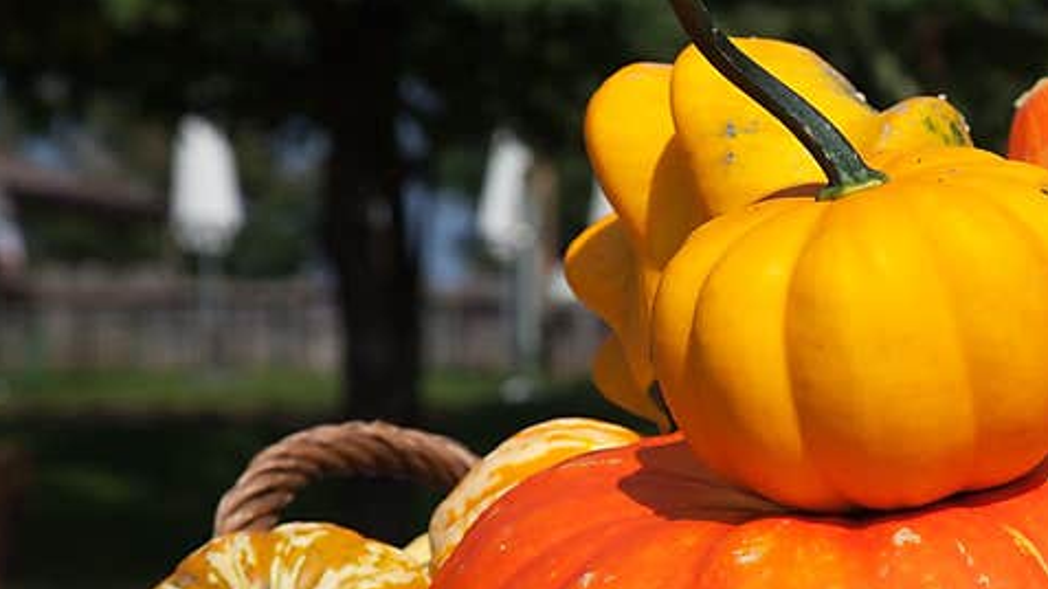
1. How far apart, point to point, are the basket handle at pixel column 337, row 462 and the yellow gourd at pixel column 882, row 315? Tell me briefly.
About 33.6cm apart.
